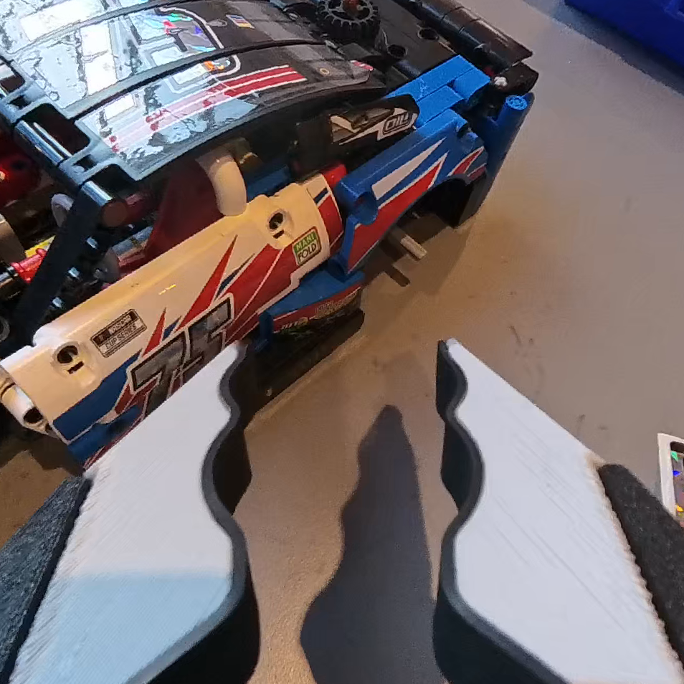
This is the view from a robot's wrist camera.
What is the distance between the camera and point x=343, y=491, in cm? Estimated at 17.0 cm.
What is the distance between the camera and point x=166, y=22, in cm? Estimated at 16.1 cm.
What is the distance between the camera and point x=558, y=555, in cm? Estimated at 7.5 cm.
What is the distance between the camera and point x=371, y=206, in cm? Estimated at 17.4 cm.
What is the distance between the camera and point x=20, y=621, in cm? Estimated at 6.6 cm.
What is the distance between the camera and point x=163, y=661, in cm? Estimated at 6.1 cm.
